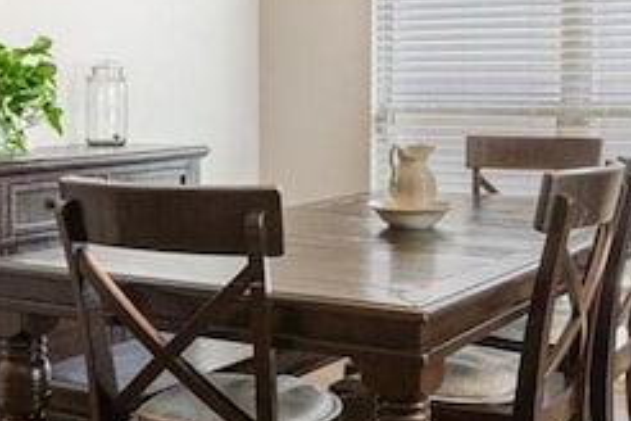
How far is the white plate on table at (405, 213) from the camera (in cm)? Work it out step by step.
Endpoints: (371, 207), (449, 205)
Real size ≈ 19.6 cm
Apparent size = √((449 - 371)² + (207 - 205)²) = 78 px
Focal length ≈ 1070 px
Depth = focal length · real size / apparent size = 1070 · 19.6 / 78 = 268.9 cm
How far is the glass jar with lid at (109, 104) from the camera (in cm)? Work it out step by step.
Endpoints: (106, 61), (106, 146)
Real size ≈ 32.5 cm
Apparent size = 146 - 61 = 85 px
Depth = focal length · real size / apparent size = 1070 · 32.5 / 85 = 409.1 cm
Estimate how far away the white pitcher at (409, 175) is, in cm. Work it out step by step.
Endpoints: (412, 143), (412, 208)
Real size ≈ 16.6 cm
Apparent size = 208 - 143 = 65 px
Depth = focal length · real size / apparent size = 1070 · 16.6 / 65 = 273.3 cm
